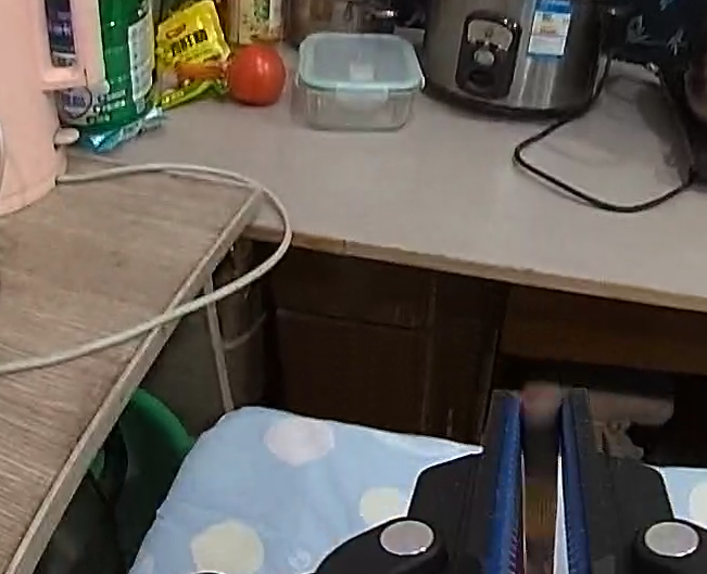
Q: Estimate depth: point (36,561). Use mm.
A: Somewhere near 327 mm.
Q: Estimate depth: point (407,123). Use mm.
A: Somewhere near 804 mm.
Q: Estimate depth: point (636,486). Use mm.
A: Somewhere near 86 mm.
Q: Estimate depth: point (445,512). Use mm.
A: Somewhere near 90 mm.
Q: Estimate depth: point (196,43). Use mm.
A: Somewhere near 847 mm.
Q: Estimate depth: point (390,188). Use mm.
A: Somewhere near 676 mm.
